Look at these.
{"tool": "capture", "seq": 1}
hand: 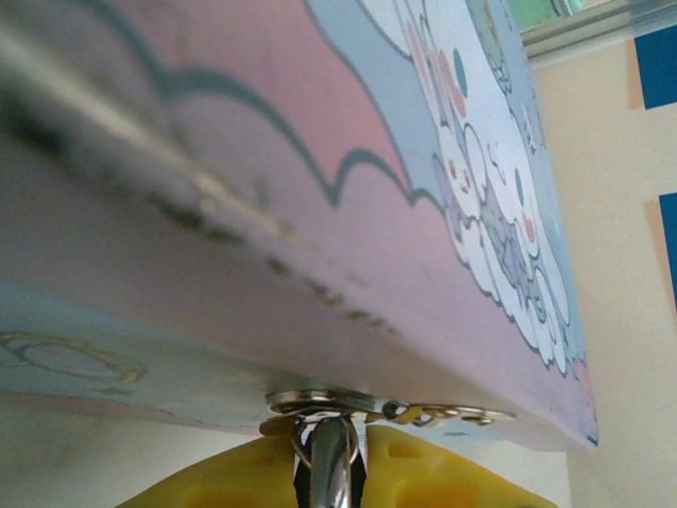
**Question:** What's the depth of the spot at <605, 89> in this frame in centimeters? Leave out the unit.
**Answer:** 66.4

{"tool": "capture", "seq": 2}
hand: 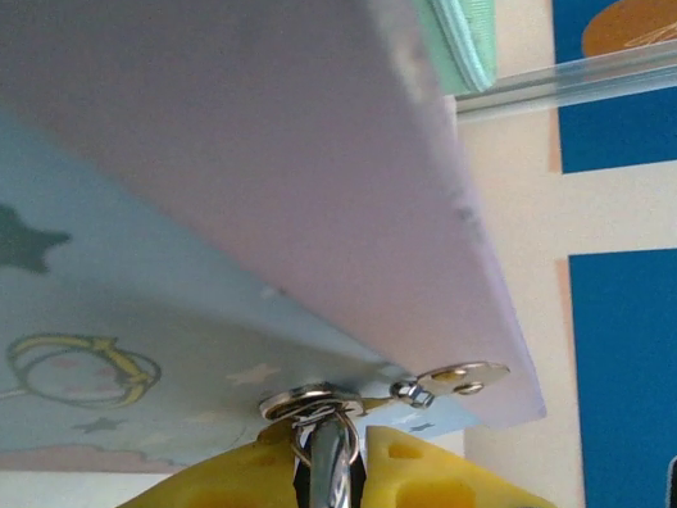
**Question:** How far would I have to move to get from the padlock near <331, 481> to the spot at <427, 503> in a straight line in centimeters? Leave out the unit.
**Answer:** 1.7

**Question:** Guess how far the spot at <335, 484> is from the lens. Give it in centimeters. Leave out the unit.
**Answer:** 6.4

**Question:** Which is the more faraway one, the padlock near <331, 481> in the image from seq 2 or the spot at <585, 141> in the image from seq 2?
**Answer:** spot at <585, 141> in the image from seq 2

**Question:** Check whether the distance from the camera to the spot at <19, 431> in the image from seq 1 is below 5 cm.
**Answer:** No

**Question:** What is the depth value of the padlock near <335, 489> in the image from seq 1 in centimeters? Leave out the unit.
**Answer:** 6.4

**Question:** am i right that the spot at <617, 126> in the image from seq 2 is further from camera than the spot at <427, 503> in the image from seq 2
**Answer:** Yes

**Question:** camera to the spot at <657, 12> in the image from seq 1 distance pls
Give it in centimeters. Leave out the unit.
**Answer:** 63.5

